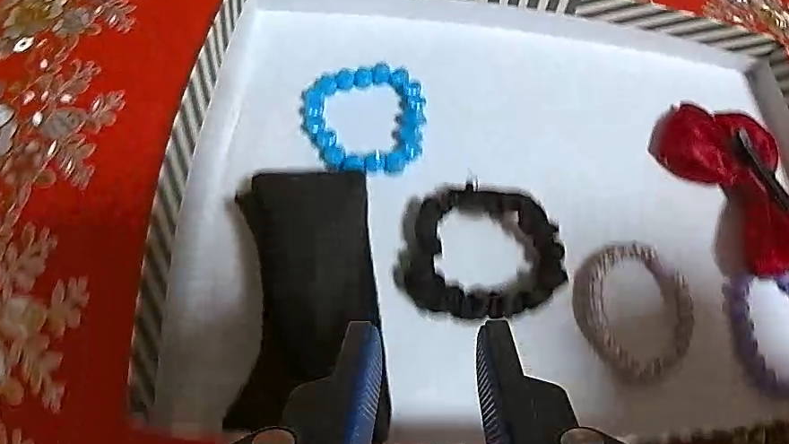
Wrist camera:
Input: How wide is the black scrunchie, for grasping purposes (mm)?
Output: 64 mm wide.
Input: Give the 3D distance separating the red bow at (691, 142) and the black scrunchie at (437, 296). Answer in mm.
Output: That's roughly 159 mm.
Input: Of the black scrunchie and the red bow, which one is farther from the camera?
Output: Farther: the red bow
